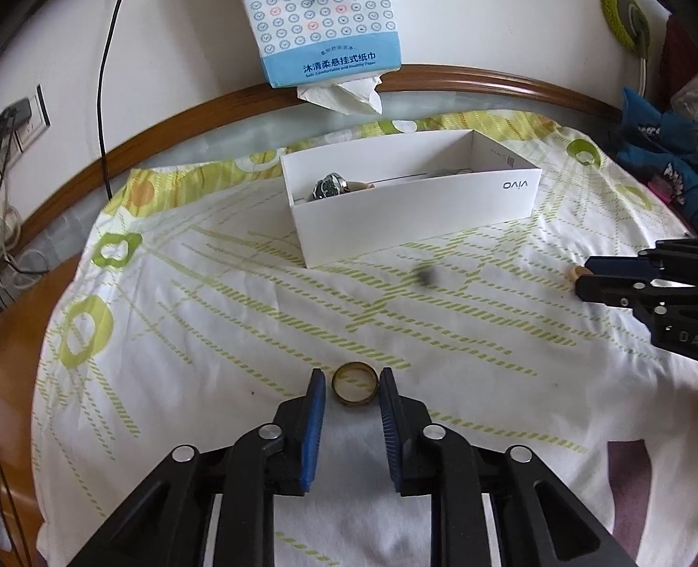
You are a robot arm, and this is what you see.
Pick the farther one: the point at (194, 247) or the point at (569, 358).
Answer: the point at (194, 247)
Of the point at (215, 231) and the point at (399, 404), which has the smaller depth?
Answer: the point at (399, 404)
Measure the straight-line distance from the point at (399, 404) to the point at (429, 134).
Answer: about 23.0 centimeters
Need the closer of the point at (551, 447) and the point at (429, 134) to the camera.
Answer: the point at (551, 447)
